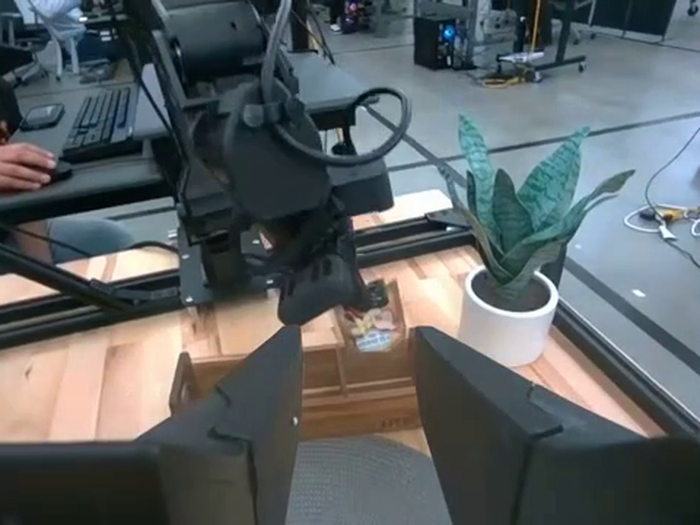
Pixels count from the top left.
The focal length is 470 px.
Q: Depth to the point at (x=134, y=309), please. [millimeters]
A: 599 mm.
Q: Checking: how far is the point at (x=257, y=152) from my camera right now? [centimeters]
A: 26.2 cm.
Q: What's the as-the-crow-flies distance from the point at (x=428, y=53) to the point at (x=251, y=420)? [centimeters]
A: ~549.2 cm
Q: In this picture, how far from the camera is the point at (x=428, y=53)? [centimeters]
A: It's 501.8 cm away.
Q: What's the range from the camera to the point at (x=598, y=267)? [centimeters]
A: Maybe 211.5 cm.
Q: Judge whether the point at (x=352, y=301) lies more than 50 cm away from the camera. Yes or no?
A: no
